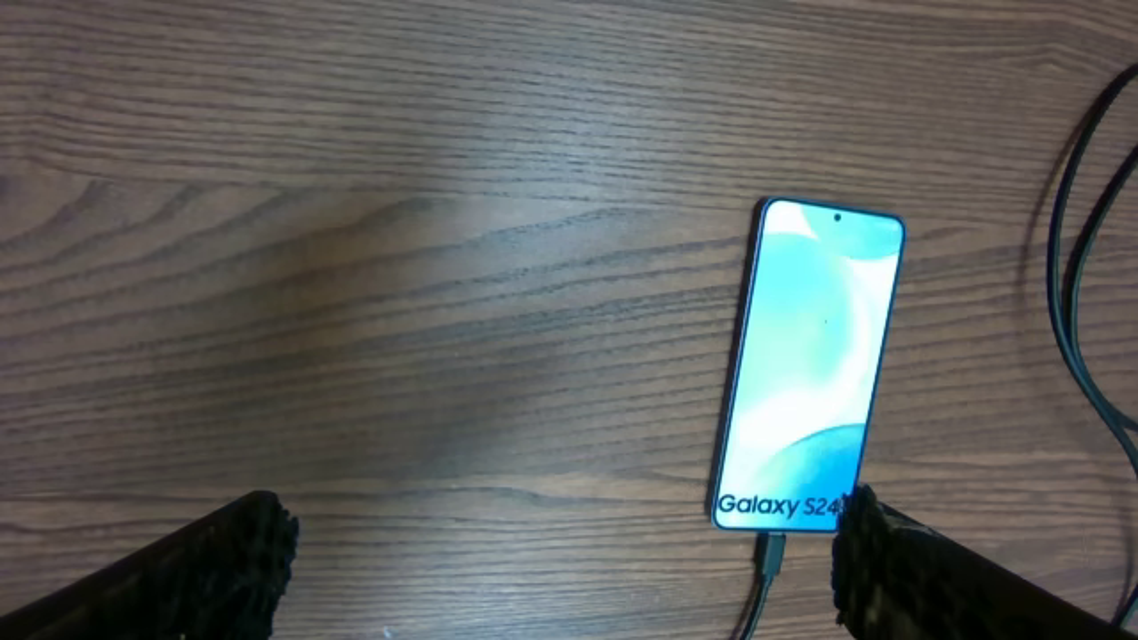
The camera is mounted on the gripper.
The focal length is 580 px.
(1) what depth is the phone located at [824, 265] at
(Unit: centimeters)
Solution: 26.5
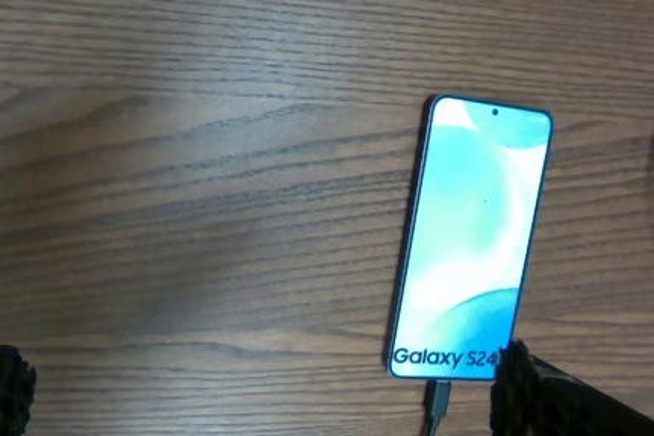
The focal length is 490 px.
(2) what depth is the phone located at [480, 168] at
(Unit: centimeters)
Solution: 26.6
